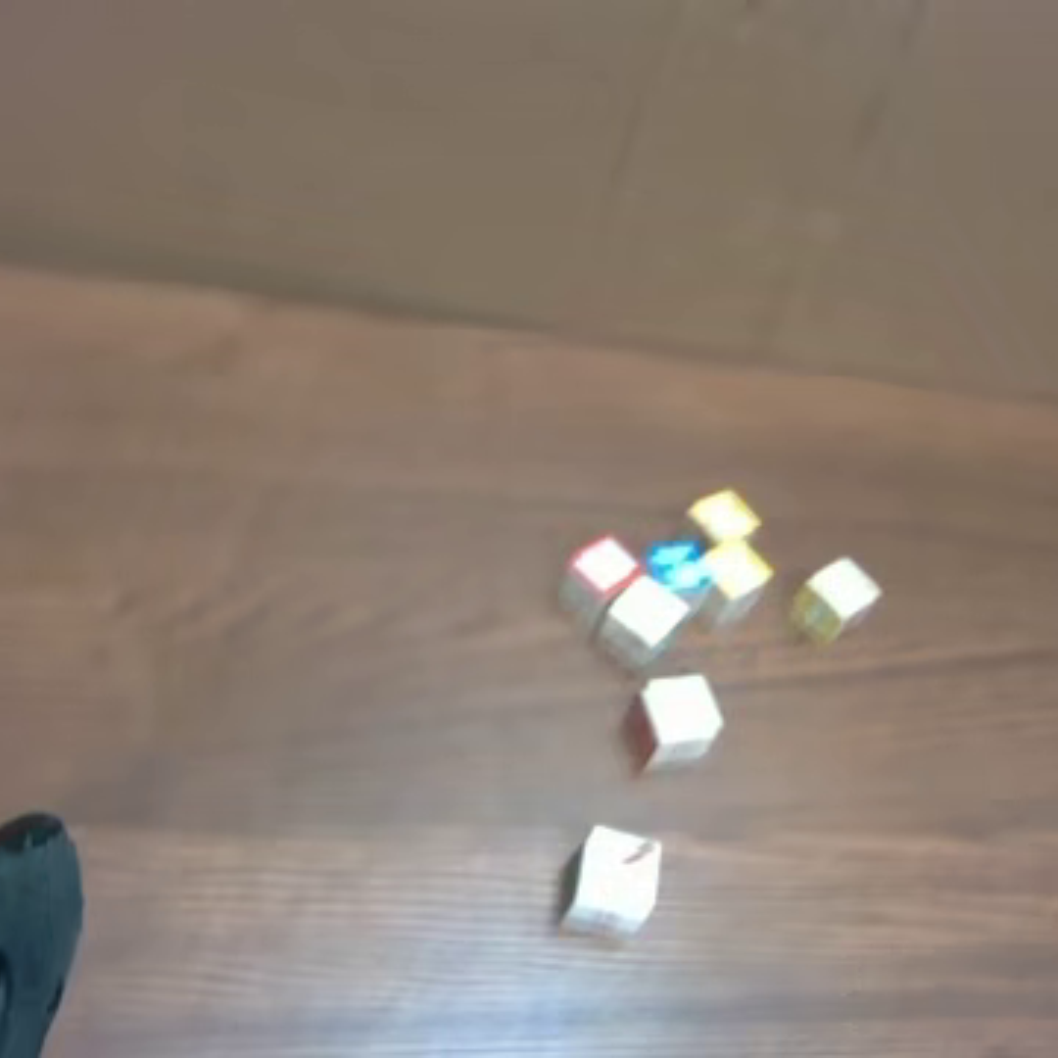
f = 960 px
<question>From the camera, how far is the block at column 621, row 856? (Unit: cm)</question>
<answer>39.7 cm</answer>
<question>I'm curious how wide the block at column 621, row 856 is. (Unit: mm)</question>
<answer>34 mm</answer>
